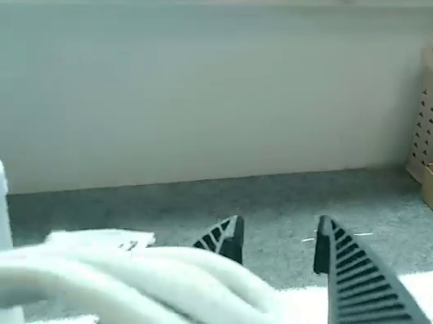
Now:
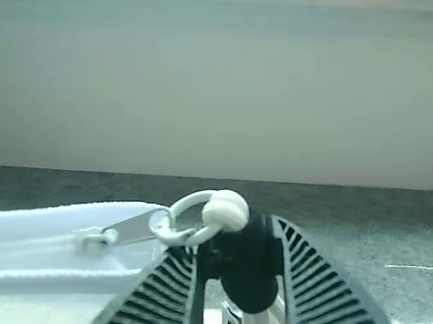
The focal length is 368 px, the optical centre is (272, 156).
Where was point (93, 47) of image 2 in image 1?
out of view
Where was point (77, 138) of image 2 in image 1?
out of view
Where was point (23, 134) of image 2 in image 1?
out of view
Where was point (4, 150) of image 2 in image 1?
out of view
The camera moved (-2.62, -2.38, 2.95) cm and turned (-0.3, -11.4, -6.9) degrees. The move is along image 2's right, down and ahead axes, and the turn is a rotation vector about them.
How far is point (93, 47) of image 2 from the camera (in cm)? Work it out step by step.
Match in image 1: out of view, so can't triangulate
Depth ~ 76.7 cm
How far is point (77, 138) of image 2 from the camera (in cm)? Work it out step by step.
Match in image 1: out of view, so can't triangulate
Depth ~ 87.5 cm
